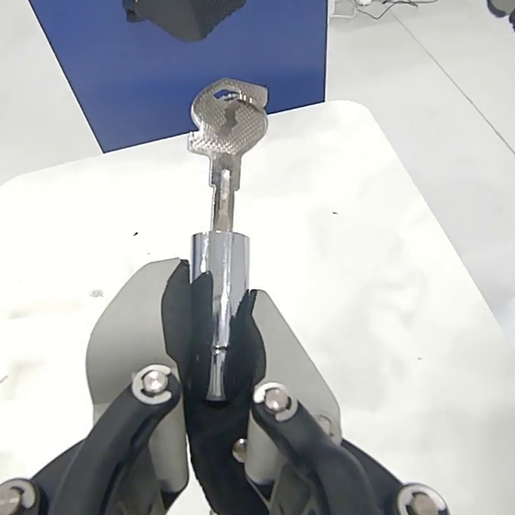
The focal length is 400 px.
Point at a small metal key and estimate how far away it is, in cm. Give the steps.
Position in the image: (230, 109)
Opposite edges: (218, 231), (233, 80)
Size in the image = sqrt((233 - 218)**2 + (231 - 80)**2) = 152 px
Real size ~ 5.0 cm
Distance = focal length * real size / size in the image = 400 * 5.0 / 152 = 13.2 cm
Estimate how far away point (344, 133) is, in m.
0.563
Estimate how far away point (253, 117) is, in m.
0.126
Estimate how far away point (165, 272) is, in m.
0.115
